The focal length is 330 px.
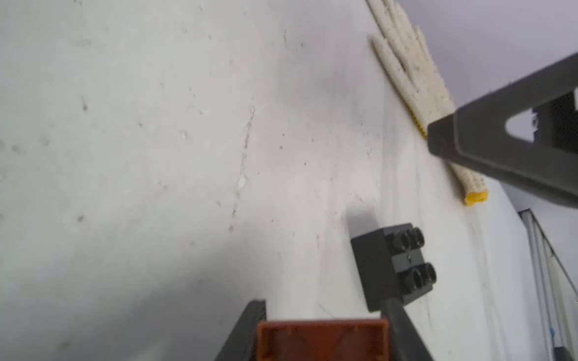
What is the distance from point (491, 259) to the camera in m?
0.296

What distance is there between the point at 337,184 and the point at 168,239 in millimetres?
91

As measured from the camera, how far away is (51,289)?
0.085 m

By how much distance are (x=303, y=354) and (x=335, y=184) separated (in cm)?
9.6

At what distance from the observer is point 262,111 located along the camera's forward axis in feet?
0.493

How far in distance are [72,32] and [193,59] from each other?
0.131 ft

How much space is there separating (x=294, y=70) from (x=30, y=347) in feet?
0.473

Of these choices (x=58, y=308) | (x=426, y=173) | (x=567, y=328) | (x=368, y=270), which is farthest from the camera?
(x=567, y=328)

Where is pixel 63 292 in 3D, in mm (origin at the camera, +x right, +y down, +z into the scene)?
(-51, 23, 87)

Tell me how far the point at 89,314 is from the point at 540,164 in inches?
5.25

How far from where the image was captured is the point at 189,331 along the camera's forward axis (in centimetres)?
10.3

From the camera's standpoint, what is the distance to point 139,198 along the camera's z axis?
10.4cm

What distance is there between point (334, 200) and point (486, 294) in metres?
0.179

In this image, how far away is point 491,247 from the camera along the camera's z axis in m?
0.307

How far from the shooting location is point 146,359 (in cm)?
9.4

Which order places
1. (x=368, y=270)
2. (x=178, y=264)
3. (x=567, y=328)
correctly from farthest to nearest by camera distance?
(x=567, y=328), (x=368, y=270), (x=178, y=264)

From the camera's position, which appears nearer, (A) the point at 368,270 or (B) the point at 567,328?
(A) the point at 368,270

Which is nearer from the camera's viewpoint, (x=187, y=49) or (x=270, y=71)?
(x=187, y=49)

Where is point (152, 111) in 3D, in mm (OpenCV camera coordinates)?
(-45, -22, 114)

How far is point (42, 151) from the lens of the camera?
9.1 cm

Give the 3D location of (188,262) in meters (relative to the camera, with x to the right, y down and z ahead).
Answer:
(-0.029, 0.022, 0.108)

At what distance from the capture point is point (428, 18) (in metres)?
0.441

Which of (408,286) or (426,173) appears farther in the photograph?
(426,173)
